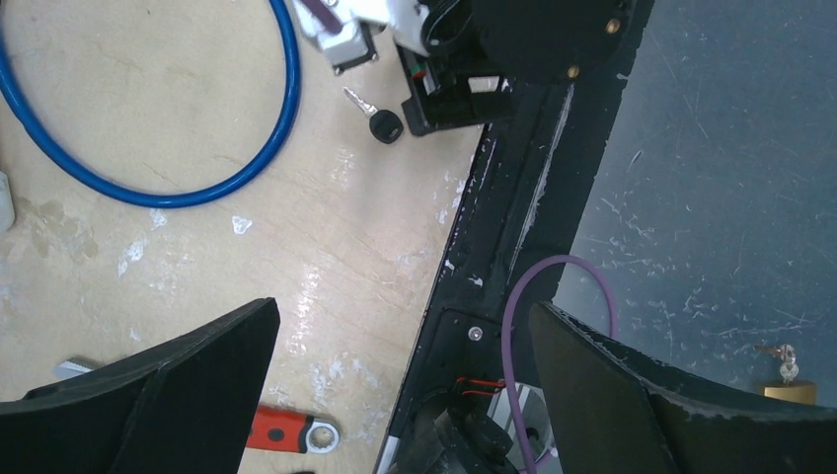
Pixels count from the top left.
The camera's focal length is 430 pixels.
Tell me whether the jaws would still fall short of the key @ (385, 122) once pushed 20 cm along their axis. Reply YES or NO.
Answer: YES.
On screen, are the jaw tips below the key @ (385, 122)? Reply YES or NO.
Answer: YES.
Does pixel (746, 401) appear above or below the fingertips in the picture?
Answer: Below.
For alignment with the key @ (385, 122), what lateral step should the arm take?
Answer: Left by 0.026 m.
